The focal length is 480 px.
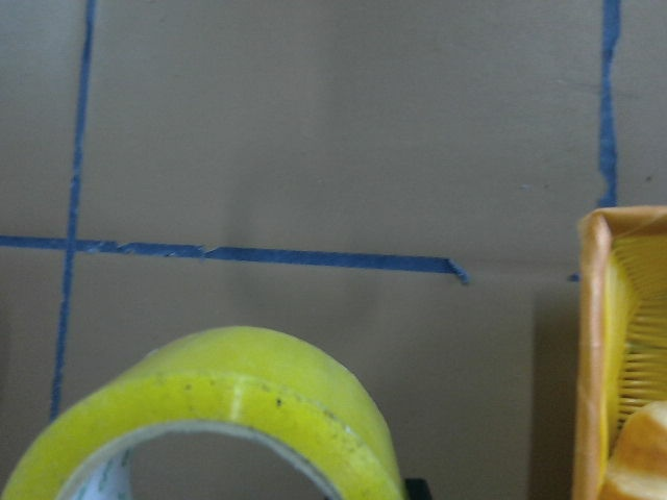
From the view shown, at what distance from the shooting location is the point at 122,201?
15.38 inches

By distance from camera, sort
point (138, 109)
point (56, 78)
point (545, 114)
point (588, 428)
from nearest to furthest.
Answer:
1. point (588, 428)
2. point (545, 114)
3. point (138, 109)
4. point (56, 78)

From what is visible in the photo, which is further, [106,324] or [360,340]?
[106,324]

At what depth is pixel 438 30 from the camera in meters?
0.32

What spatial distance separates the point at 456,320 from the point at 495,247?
52mm

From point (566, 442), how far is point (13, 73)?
534 mm

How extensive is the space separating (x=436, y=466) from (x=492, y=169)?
19.1 cm

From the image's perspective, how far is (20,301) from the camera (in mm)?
414

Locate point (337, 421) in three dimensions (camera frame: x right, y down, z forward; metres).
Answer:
(0.001, 0.039, 0.107)

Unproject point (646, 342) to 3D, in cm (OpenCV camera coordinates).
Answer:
(17.3, 5.2, 26.6)

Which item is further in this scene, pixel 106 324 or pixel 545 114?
pixel 106 324

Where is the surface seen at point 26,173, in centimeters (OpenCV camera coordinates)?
(-27.2, -6.6, 42.3)

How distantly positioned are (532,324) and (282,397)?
0.23 meters

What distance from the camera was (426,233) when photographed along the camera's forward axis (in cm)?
31.6

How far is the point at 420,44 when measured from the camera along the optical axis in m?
0.33

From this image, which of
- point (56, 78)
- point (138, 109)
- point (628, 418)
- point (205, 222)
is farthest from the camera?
point (56, 78)

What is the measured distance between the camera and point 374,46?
1.104ft

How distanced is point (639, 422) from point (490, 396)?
8.0cm

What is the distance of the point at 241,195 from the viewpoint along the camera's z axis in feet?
1.18

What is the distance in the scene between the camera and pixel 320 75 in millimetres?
347

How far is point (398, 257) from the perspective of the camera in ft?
1.05

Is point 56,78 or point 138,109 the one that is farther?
point 56,78

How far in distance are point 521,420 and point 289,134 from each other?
24.4cm
